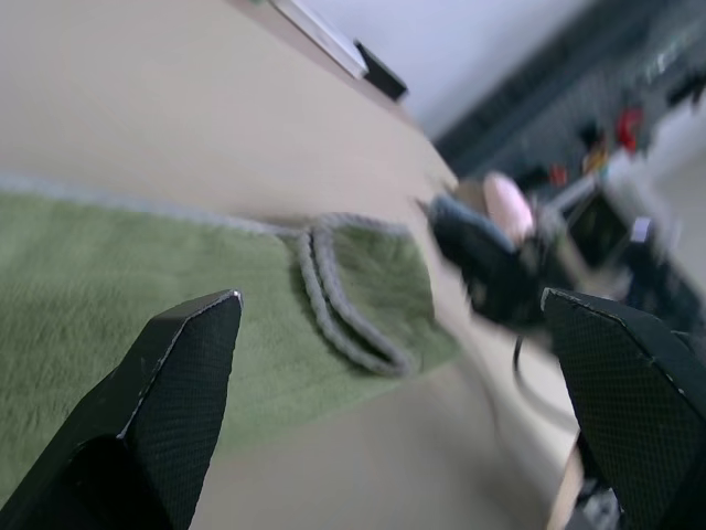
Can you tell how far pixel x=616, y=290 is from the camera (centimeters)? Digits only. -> 24.9
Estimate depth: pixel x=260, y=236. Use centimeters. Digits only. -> 23.9
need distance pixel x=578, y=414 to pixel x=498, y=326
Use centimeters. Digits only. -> 19.9
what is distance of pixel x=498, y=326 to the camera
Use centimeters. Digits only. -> 28.1
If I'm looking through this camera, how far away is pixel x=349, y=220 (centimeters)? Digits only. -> 29.2
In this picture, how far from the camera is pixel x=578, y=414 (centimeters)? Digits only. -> 8.8
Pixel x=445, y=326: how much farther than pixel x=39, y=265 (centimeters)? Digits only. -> 22.5
